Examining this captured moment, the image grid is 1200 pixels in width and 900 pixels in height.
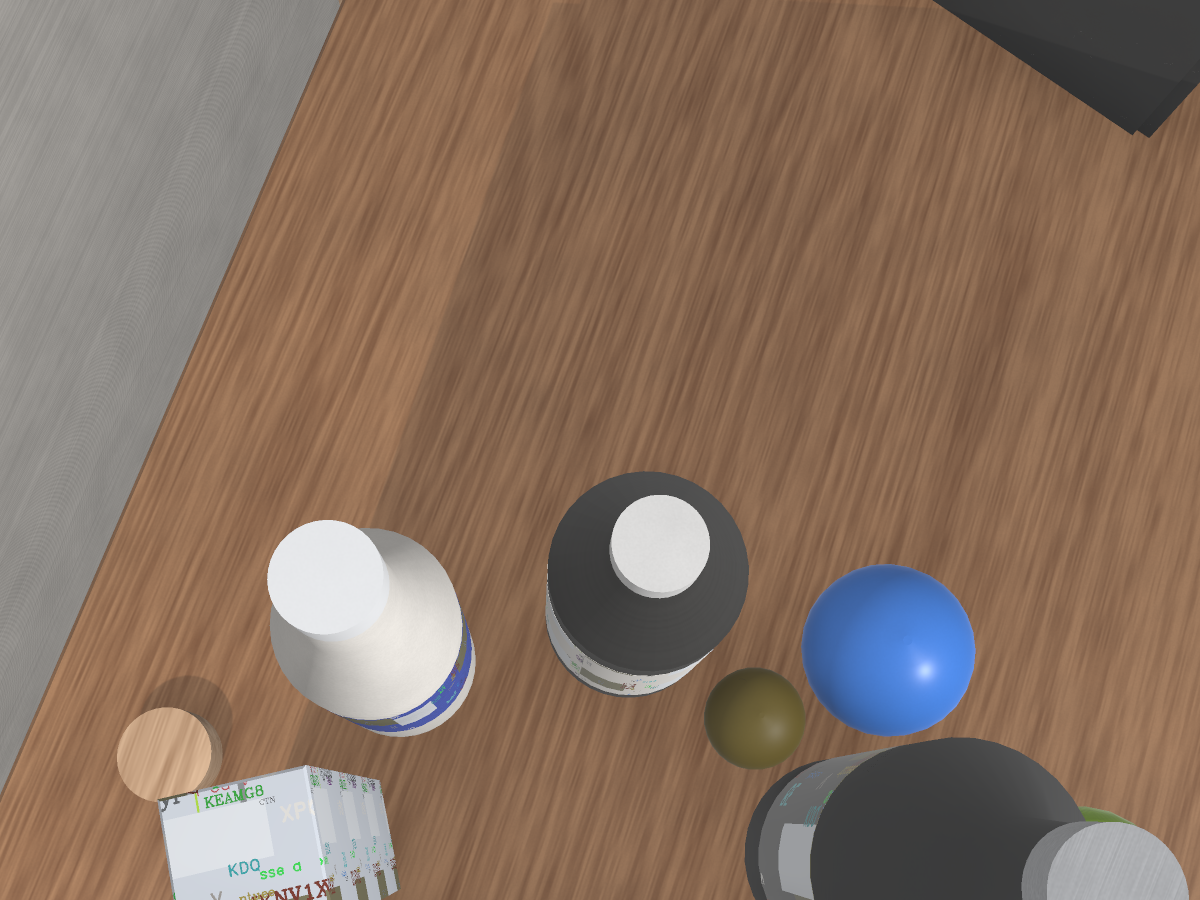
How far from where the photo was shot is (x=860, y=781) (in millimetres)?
440

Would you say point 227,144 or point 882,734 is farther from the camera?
point 227,144

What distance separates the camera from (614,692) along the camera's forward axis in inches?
23.72

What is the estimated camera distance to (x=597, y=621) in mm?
496

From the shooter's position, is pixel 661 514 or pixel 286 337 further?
pixel 286 337

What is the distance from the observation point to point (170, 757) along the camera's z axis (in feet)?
1.926

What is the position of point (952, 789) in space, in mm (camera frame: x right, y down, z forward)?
(94, 90, 406)

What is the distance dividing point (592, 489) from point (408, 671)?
93 mm

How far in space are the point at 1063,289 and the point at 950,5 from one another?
0.141 metres

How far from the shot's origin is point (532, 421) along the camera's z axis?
0.646 metres

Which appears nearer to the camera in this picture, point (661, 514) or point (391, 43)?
point (661, 514)

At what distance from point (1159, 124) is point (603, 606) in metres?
0.364

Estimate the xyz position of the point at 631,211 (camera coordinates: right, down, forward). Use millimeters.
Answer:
(14, -105, 670)

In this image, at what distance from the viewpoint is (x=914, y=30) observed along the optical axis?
69.6 cm

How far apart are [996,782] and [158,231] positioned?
3.293 feet

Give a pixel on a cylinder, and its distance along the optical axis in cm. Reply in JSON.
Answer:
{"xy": [169, 754], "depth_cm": 58.7}

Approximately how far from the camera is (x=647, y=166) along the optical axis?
67.5 cm

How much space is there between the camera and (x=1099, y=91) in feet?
2.223
